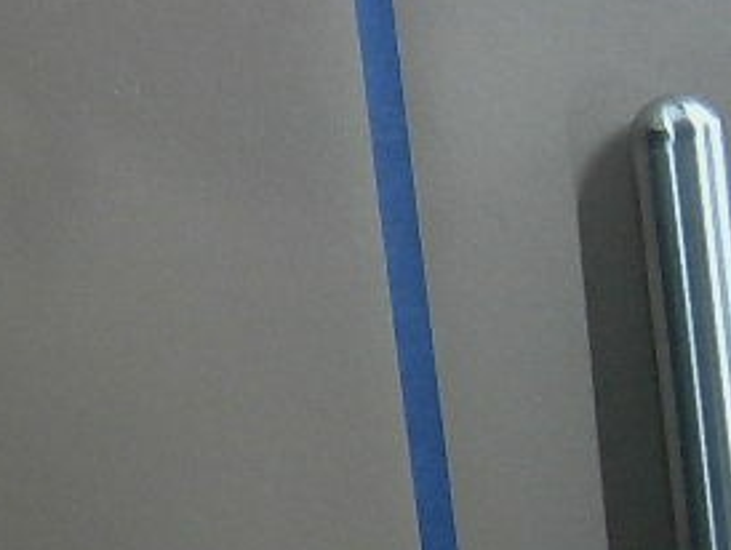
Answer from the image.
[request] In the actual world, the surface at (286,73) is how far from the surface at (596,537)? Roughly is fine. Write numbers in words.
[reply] Fifteen centimetres.
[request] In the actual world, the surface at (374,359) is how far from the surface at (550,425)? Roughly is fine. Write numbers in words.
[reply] Five centimetres.
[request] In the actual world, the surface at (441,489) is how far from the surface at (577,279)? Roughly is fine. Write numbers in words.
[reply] Seven centimetres.
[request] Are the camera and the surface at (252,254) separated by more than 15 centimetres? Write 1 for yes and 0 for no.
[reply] 1
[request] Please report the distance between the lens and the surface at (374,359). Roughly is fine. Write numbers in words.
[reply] Thirty-three centimetres.
